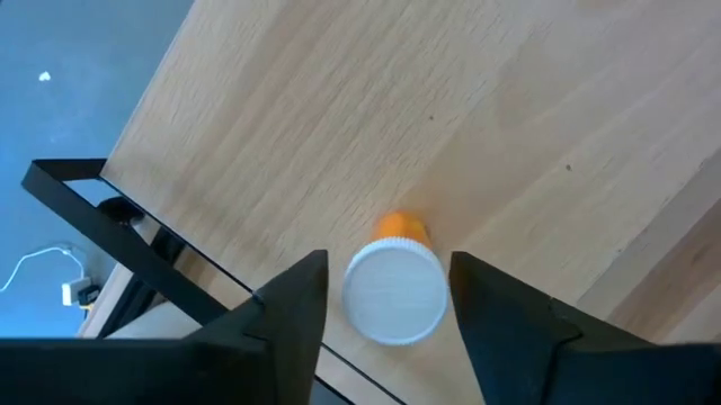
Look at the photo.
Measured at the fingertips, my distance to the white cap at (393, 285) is 2.2 cm.
